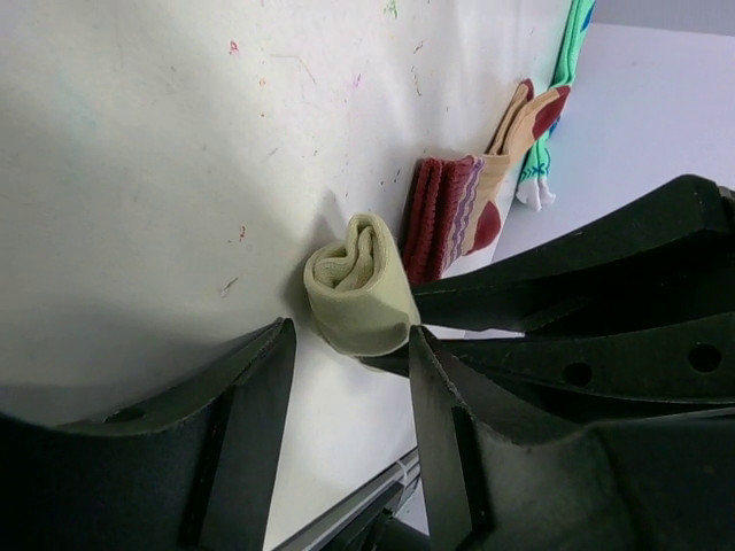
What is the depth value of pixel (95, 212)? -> That's 3.0 in.
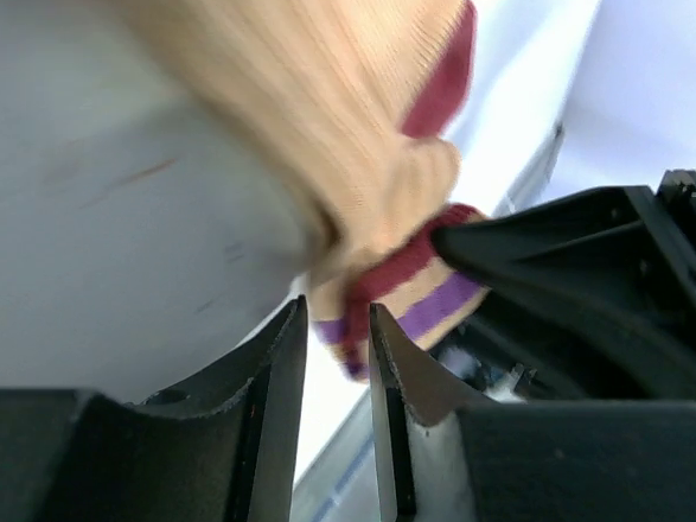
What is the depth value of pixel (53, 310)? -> That's 3.4 in.
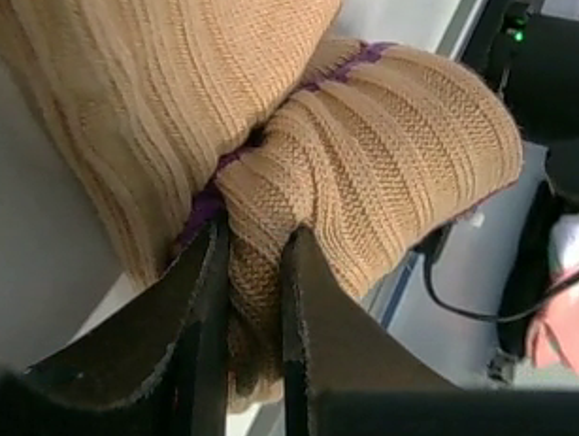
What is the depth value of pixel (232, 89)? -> That's 5.4 in.
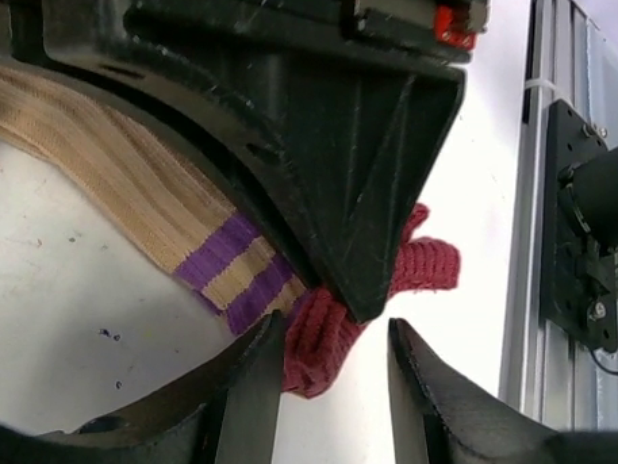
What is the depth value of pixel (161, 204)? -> That's 7.5 in.
